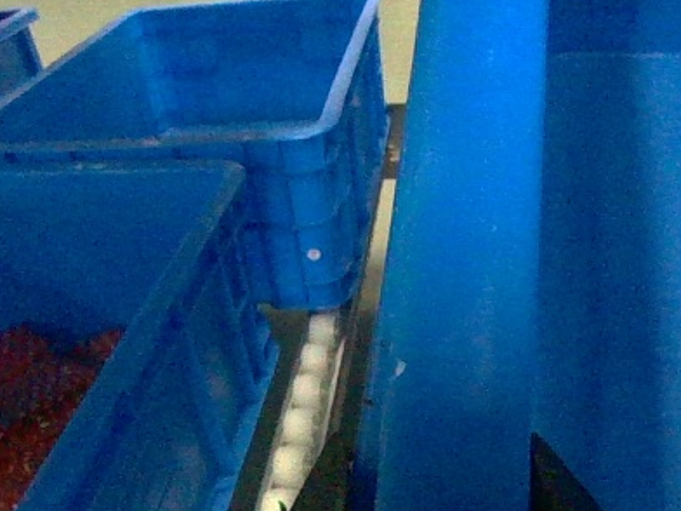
Prompt: Depth to the surface at x=680, y=72, please. Measure in cm. Number only.
Response: 28.7

Prompt: What's the range from the camera to the surface at x=28, y=374? Measure in cm. Number only.
Response: 52.3

Prompt: The surface at x=47, y=471 is how far from the camera? Measure in cm. Number only.
Response: 27.1

Prompt: From the surface at x=680, y=72, how far is the surface at x=473, y=393? Measure in cm. Number only.
Response: 26.3

Prompt: Depth estimate for the surface at x=608, y=252, please. Measure in cm. Number only.
Response: 25.4

Prompt: Let me know the depth of the surface at x=205, y=332. Measure in cm. Number only.
Response: 41.9

